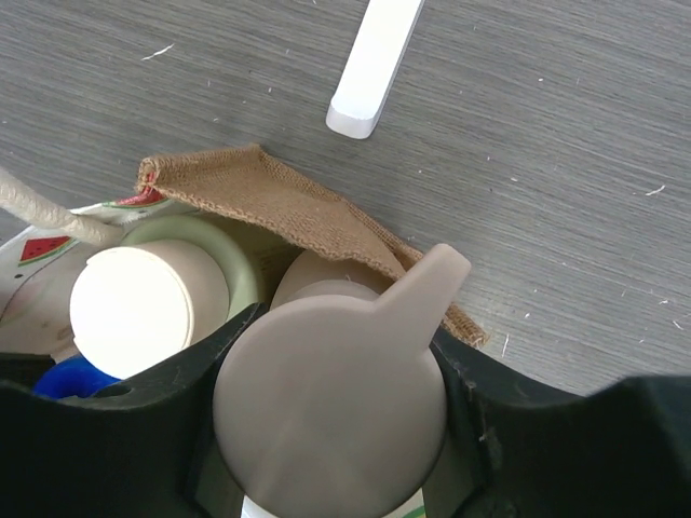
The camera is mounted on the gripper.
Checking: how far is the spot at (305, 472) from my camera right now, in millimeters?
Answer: 86 millimeters
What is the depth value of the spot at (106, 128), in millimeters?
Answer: 299 millimeters
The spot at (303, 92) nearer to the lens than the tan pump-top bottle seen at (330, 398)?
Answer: No
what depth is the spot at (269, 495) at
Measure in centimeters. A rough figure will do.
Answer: 9 centimeters
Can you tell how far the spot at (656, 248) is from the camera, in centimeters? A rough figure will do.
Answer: 27 centimeters
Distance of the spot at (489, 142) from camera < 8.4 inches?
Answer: No
